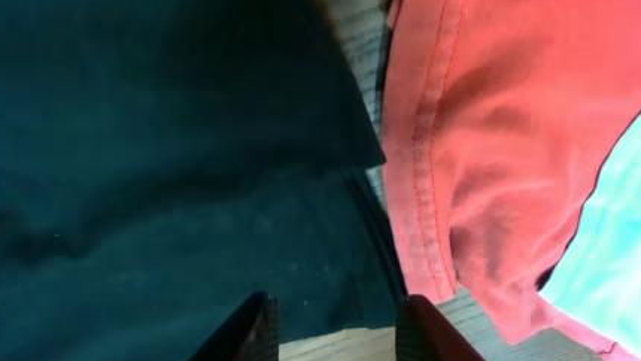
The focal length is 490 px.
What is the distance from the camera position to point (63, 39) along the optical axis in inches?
5.68

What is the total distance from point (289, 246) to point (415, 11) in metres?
0.11

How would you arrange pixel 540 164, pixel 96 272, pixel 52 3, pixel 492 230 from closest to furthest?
pixel 52 3 → pixel 540 164 → pixel 492 230 → pixel 96 272

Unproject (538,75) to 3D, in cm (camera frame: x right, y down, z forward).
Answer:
(6.8, -3.3, 14.7)

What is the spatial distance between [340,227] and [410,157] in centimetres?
4.5

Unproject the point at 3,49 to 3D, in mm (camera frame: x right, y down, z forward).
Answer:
(-96, -40, 146)

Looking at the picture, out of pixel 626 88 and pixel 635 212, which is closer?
pixel 626 88

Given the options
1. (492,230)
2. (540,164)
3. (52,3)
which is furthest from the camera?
(492,230)

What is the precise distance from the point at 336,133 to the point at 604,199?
10.8 cm

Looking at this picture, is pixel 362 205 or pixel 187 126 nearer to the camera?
pixel 187 126

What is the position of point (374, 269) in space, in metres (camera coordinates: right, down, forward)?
(0.023, 0.037, 0.206)

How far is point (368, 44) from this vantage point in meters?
0.15

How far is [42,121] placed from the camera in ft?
0.53

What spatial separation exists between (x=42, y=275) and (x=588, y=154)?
22.0 cm

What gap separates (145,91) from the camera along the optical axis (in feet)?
0.51

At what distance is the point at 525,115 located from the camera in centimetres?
15.3

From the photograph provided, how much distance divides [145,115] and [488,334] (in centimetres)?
19.5

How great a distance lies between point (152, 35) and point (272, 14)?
1.45 inches

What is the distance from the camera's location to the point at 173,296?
0.704ft

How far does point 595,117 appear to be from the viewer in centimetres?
16.2

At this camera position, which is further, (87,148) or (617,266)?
(617,266)

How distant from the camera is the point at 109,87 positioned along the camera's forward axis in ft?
0.51

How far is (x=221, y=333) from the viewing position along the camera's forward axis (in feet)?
0.25
